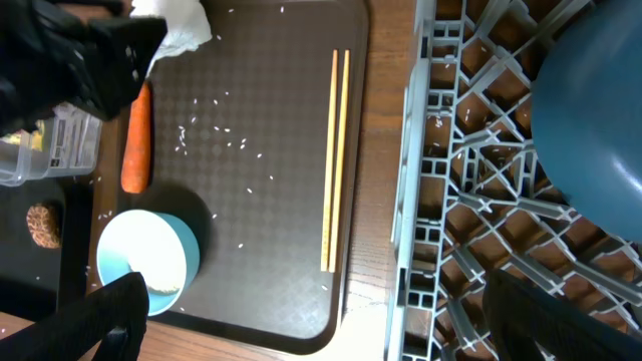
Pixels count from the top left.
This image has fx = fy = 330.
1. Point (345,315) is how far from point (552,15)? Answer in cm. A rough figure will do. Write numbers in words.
thirty-five centimetres
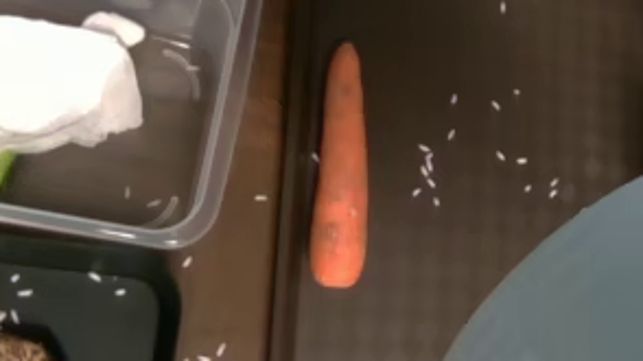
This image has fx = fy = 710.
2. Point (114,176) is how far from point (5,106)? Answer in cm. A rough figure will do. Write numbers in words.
six centimetres
